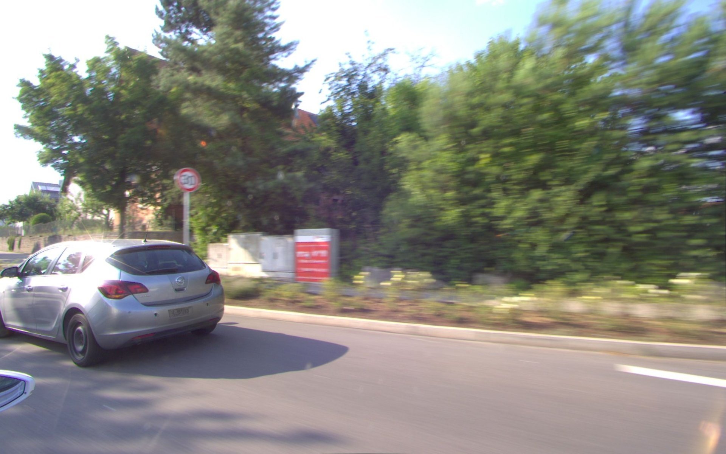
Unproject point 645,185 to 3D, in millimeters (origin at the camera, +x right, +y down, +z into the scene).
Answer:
(5888, -961, 7743)

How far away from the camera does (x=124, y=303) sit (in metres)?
4.09

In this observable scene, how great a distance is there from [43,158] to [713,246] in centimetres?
1729

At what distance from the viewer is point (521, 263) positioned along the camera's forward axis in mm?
8548

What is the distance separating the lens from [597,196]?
317 inches

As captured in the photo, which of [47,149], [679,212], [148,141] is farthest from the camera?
[47,149]

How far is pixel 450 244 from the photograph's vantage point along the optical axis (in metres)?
9.32

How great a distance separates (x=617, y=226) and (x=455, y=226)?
3597 millimetres

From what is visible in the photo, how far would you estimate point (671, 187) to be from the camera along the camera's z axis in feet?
24.7

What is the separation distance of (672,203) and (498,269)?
3.72 m

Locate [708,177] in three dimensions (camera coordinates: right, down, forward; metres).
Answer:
(6.79, -1.07, 7.29)

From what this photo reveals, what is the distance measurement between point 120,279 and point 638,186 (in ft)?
31.0

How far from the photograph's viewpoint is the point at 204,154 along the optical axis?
39.8 ft

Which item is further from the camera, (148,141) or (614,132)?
(148,141)

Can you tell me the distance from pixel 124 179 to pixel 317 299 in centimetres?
766

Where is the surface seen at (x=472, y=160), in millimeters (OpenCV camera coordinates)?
(2721, -1753, 9248)

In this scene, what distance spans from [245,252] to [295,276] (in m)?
2.27

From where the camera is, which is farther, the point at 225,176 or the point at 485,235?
the point at 225,176

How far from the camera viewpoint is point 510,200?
8682 mm

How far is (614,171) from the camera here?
7.88 m

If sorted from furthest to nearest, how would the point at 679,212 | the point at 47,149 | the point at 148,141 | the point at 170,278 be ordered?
1. the point at 47,149
2. the point at 148,141
3. the point at 679,212
4. the point at 170,278

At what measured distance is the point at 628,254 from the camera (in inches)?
331

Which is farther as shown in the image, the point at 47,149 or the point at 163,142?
the point at 47,149
